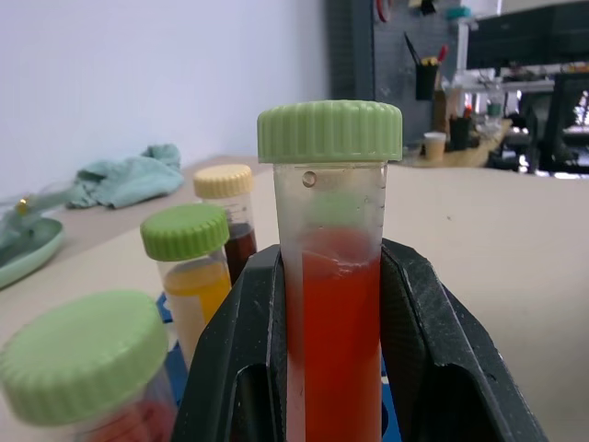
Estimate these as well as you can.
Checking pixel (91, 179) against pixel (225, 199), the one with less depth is pixel (225, 199).
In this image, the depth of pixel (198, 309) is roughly 151 millimeters.
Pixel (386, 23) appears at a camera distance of 1003 millimeters.
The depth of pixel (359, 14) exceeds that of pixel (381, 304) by 871 millimeters.
